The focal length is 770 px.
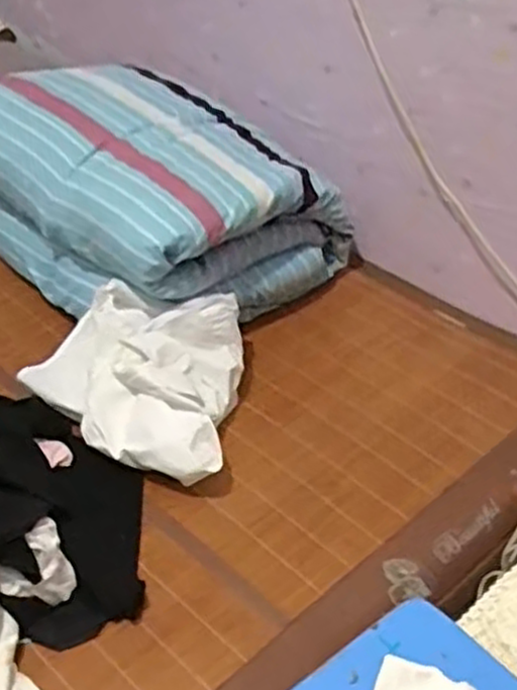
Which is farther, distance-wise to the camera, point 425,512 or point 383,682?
point 425,512

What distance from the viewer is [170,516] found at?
1183mm

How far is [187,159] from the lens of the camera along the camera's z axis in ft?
4.67

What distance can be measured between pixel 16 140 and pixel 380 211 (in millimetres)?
741

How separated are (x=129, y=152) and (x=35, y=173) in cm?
20.3

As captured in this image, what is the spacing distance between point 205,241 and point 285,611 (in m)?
0.59

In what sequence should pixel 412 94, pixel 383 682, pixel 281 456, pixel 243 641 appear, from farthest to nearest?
pixel 412 94 → pixel 281 456 → pixel 243 641 → pixel 383 682

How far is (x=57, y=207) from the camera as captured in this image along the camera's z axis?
1459 millimetres

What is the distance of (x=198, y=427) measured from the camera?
118.8cm

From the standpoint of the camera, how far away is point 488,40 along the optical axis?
139.0 centimetres

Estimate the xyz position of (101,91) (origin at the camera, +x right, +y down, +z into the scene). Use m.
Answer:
(-0.294, -0.449, 1.546)

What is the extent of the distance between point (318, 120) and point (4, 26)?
3.489 feet

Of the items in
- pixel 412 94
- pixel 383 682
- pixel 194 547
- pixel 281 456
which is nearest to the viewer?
pixel 383 682

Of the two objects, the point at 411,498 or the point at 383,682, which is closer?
the point at 383,682

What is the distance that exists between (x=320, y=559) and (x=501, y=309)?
0.73 meters

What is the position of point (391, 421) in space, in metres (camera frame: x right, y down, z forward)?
(0.236, 0.143, 1.389)

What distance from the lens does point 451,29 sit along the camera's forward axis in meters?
1.42

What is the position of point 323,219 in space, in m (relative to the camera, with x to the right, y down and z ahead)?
(0.121, -0.222, 1.555)

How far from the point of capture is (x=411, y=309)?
1637mm

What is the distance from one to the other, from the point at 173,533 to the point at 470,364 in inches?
26.89

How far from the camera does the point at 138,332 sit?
4.374ft

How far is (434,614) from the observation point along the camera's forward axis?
2.108ft

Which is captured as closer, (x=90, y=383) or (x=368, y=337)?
(x=90, y=383)
